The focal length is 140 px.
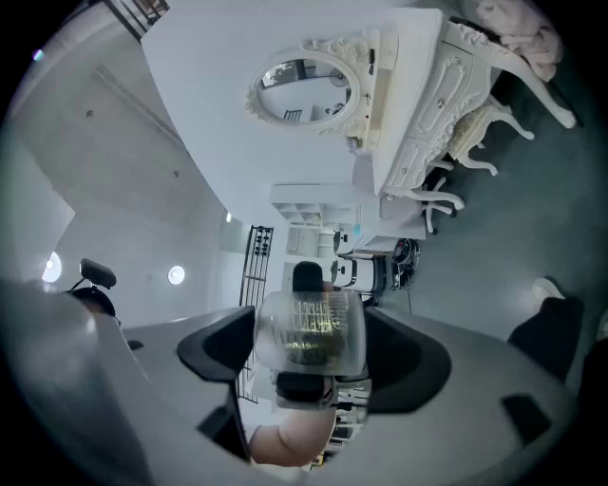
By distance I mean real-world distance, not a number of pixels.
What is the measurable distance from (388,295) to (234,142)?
2.903 meters

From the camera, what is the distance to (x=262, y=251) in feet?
12.544

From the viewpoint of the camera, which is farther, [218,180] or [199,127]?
[218,180]

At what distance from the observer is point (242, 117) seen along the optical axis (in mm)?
799

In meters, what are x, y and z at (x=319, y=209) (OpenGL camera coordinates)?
(0.170, 0.392, -1.766)

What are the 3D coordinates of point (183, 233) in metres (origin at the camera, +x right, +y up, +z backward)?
(-3.278, 0.202, -3.168)

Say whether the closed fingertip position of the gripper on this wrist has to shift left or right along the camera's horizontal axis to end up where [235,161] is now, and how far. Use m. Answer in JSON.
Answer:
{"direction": "left", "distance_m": 0.749}

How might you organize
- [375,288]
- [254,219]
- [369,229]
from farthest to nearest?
[254,219] → [375,288] → [369,229]

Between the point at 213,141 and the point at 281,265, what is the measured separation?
118.48 inches

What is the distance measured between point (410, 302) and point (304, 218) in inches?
73.73

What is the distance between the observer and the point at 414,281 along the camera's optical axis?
1.415 m

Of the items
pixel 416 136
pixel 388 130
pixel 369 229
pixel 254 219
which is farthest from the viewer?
pixel 254 219

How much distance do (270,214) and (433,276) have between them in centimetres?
275.1

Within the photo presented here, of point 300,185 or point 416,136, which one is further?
point 300,185

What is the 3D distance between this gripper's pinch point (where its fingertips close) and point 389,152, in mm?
838

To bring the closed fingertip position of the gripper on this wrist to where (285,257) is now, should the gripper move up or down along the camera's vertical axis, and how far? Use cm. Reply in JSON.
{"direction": "down", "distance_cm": 38.7}

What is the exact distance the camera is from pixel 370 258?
274.6 centimetres

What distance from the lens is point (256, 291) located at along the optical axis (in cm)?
373.4

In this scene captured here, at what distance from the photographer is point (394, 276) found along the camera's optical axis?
5.784 feet

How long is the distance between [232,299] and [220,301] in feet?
1.491

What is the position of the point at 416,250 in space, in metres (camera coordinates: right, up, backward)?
(1.293, -0.112, -1.438)

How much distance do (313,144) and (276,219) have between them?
84.64 inches

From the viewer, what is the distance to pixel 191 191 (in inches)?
128.85

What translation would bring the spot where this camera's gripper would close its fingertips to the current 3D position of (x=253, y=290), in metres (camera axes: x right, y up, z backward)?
(-1.463, -1.350, -3.630)

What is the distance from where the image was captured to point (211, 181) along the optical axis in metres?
1.746

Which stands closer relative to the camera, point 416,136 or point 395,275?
point 416,136

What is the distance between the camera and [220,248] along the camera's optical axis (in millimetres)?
4222
